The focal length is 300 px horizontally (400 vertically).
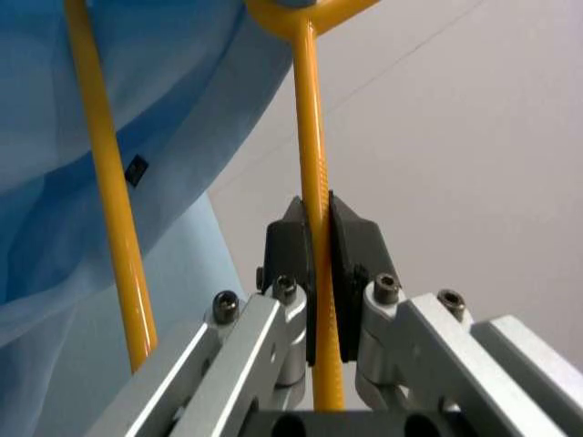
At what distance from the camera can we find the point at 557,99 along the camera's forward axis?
613mm

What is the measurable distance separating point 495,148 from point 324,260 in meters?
0.660

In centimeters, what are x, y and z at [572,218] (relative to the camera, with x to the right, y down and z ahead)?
(56.5, 0.1, 58.0)

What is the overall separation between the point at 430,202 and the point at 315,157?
564 millimetres

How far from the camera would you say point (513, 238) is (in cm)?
58.5

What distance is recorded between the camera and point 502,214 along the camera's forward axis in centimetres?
59.2

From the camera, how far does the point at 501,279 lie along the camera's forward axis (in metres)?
0.576

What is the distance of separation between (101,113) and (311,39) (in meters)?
0.096

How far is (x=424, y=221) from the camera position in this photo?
0.603m

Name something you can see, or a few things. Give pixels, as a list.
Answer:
- shirt (137, 82)
- yellow hanger (312, 137)

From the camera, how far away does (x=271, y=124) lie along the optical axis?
65.4 cm

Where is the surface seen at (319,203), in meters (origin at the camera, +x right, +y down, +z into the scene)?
(0.012, -0.004, 0.117)

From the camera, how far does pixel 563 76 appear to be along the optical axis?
0.618 meters

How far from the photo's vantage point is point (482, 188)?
1.977ft

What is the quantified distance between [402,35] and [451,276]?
41.0 cm
